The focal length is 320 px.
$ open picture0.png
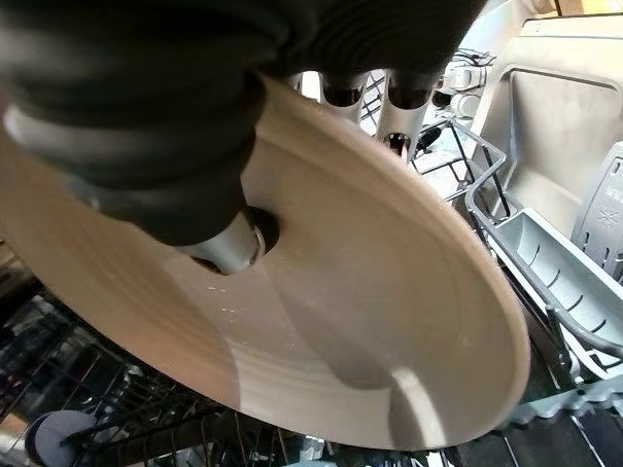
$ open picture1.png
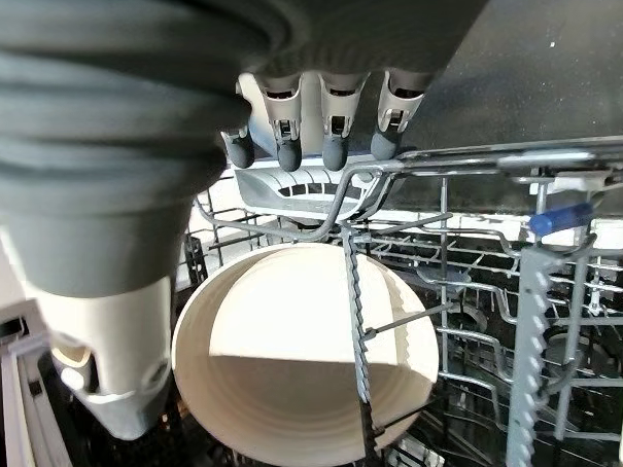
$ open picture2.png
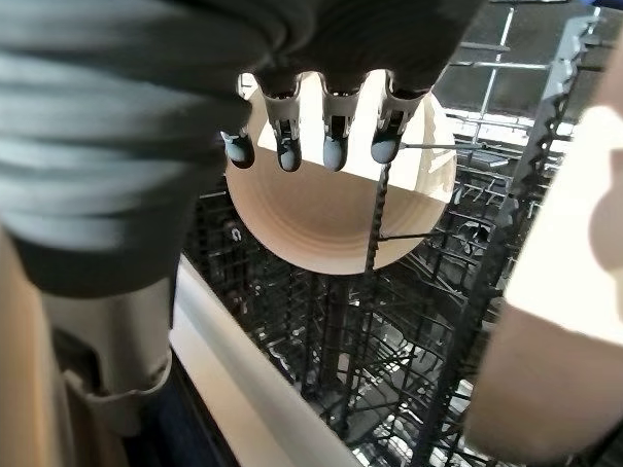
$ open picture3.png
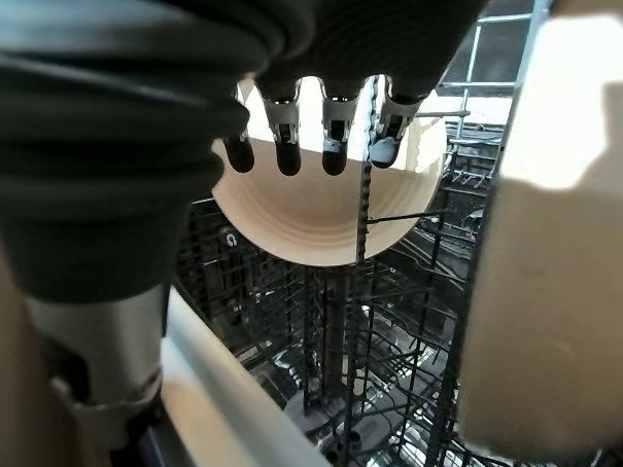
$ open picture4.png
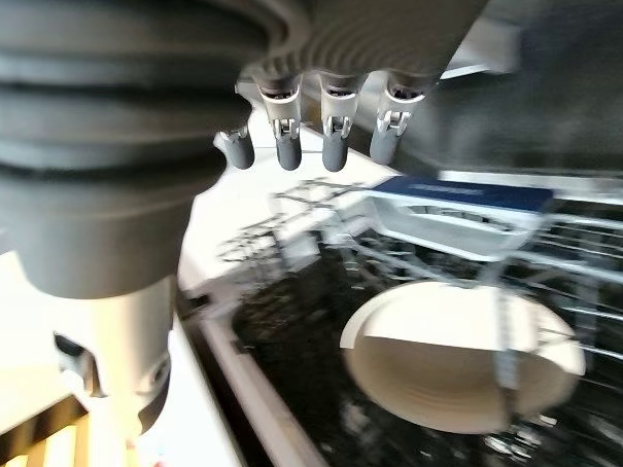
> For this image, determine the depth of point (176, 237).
6.5 cm.
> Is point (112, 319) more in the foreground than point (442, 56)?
Yes.
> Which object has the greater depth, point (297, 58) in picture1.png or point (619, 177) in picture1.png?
Point (619, 177) in picture1.png.
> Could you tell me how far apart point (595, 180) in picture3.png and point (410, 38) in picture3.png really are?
6.0 cm.
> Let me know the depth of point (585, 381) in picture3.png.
10.3 cm.
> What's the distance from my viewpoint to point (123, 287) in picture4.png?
6.1 cm.
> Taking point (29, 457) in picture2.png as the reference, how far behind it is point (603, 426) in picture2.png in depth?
5.4 cm.
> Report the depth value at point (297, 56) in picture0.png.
7.1 cm.
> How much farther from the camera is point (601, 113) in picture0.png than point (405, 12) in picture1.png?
22.0 cm.
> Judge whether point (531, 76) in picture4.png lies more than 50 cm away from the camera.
No.
